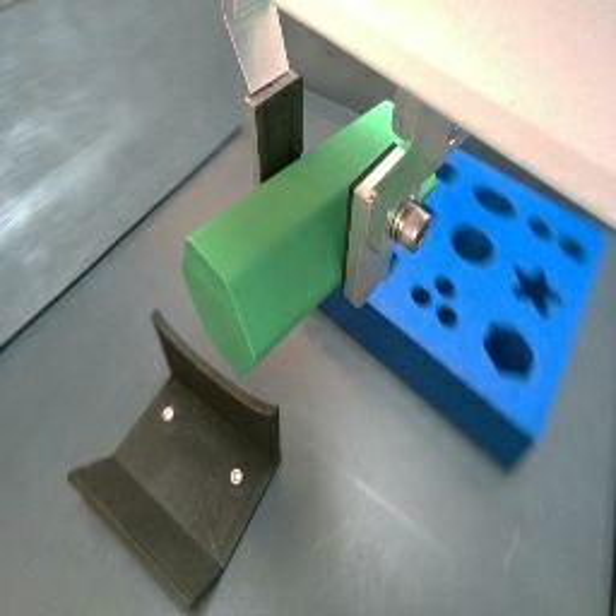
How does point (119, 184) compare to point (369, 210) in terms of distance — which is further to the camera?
point (119, 184)

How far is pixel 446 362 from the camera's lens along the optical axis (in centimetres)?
31.3

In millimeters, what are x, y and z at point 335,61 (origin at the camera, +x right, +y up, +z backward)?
(53, 285, -574)

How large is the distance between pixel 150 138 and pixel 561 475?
1.683ft

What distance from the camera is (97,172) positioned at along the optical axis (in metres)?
0.424

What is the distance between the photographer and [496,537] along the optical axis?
29.6 cm

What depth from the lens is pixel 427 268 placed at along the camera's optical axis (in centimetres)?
36.4

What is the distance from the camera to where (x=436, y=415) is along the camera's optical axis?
34.5 cm

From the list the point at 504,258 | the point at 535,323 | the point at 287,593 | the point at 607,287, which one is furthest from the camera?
the point at 607,287

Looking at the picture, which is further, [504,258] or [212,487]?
[504,258]

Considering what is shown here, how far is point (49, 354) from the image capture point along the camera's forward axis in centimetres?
36.3

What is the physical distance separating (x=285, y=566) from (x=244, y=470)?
0.064 m

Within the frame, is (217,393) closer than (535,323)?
Yes

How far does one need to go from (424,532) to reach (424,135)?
26.8cm

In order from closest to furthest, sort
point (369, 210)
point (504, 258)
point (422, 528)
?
1. point (369, 210)
2. point (422, 528)
3. point (504, 258)

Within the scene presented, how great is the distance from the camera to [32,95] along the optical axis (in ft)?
1.294

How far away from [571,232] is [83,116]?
1.786 feet

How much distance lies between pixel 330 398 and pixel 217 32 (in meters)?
0.439

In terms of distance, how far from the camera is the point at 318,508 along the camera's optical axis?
30.3 cm

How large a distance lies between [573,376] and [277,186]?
0.379 metres

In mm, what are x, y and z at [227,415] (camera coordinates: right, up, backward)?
(-62, -68, -318)

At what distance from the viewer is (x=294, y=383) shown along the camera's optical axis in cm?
35.7

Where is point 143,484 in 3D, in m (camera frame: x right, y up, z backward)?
(-0.127, -0.107, -0.300)
